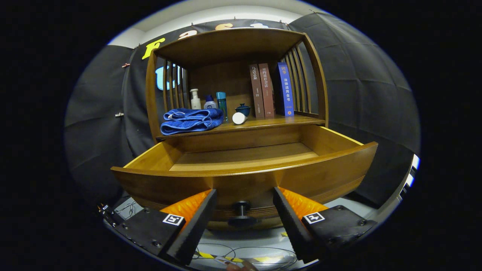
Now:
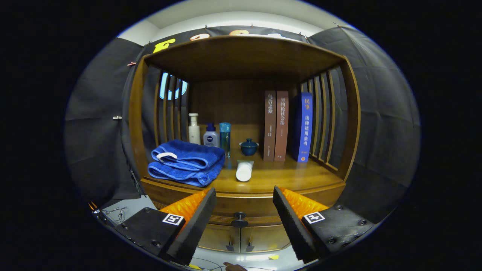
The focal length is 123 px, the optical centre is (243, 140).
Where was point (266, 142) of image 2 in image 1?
[255, 102]
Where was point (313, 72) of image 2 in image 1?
[287, 48]
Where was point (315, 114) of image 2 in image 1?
[293, 79]
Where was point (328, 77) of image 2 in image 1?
[297, 50]
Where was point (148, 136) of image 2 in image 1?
hidden
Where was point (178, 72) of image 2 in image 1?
[178, 60]
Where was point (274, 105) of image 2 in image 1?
[257, 74]
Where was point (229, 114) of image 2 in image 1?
[224, 88]
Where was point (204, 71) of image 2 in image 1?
[199, 57]
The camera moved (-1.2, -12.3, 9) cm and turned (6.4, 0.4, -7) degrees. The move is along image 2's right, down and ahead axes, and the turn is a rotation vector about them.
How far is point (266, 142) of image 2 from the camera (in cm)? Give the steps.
Match in image 1: (255, 102)
Lens distortion: too large to triangulate
Depth ≈ 40.9 cm
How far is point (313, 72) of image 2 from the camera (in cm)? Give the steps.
Match in image 1: (287, 48)
Lens distortion: too large to triangulate
Depth ≈ 32.2 cm
